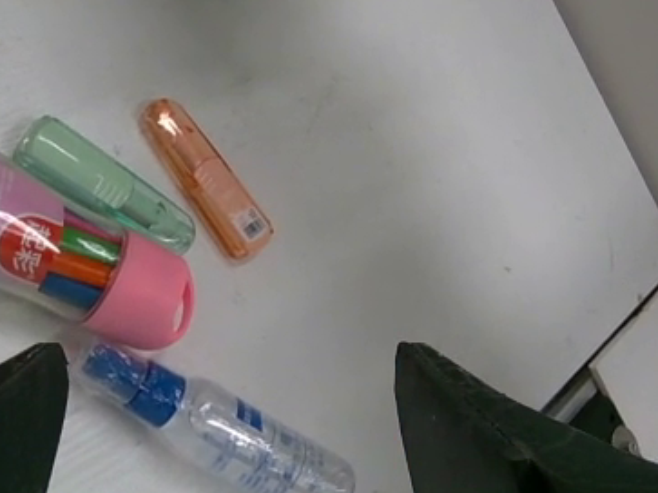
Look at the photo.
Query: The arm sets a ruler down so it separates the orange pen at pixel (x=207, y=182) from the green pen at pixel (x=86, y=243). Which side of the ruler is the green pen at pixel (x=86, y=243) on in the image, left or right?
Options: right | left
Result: left
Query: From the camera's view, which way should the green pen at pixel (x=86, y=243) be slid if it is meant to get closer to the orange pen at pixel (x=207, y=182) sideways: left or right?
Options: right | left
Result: right
